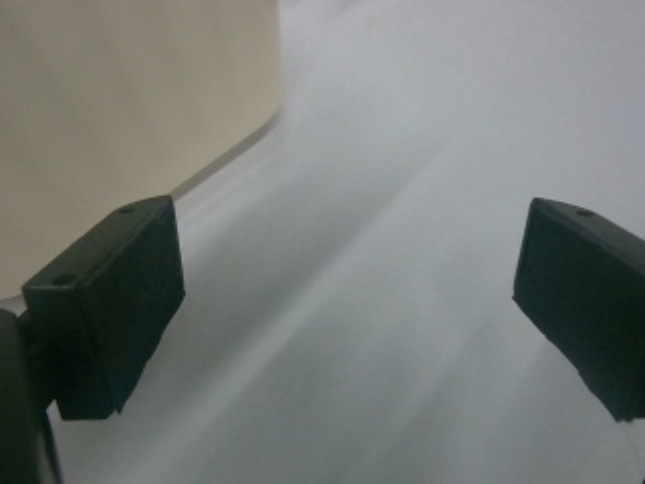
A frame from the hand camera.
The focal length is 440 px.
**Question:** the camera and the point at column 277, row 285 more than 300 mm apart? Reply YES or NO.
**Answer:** NO.

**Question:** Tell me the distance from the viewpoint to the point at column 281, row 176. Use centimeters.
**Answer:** Approximately 16.1 cm.

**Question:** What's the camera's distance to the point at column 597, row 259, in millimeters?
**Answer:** Approximately 77 mm.

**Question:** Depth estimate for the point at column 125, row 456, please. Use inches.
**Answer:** Approximately 4.4 in.

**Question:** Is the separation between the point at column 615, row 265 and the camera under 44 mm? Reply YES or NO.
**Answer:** NO.

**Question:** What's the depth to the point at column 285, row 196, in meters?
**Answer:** Approximately 0.156 m.

